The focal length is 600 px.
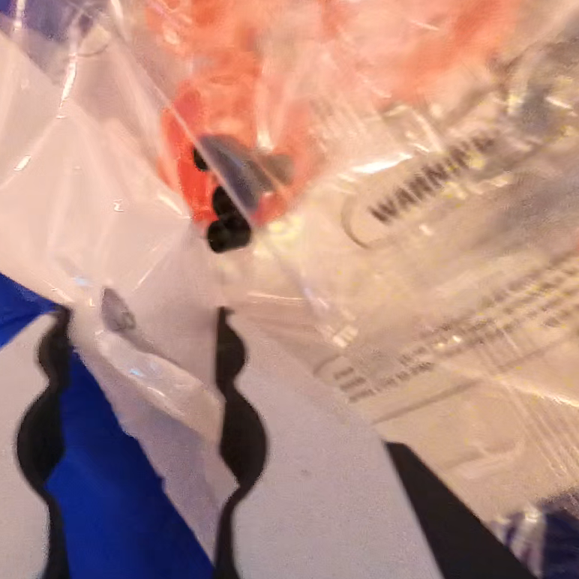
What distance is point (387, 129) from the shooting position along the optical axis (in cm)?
11.2

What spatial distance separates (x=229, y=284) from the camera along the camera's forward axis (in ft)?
0.45

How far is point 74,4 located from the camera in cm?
13.0

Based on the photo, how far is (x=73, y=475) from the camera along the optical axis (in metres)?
0.14
